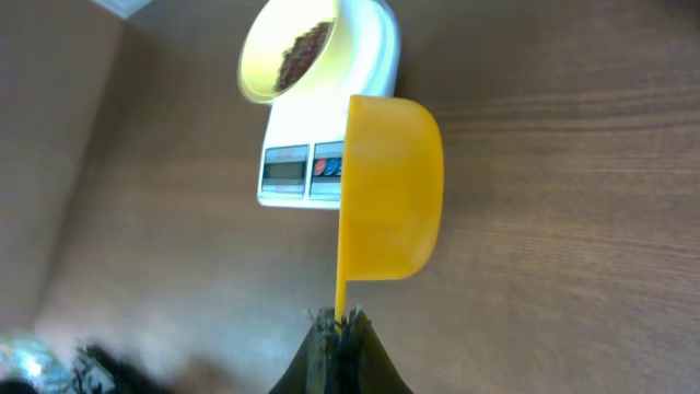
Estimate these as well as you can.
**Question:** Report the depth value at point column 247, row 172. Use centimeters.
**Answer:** around 44.5 cm

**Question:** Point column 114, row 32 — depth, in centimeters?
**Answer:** around 91.4 cm

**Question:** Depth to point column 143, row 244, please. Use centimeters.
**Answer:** around 56.6 cm

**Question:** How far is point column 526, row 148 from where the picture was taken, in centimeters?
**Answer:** around 25.0 cm

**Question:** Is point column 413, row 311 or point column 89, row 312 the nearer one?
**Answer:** point column 413, row 311

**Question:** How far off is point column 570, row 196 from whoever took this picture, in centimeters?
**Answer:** around 22.7 cm

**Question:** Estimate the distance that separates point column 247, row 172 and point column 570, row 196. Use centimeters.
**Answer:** around 34.7 cm

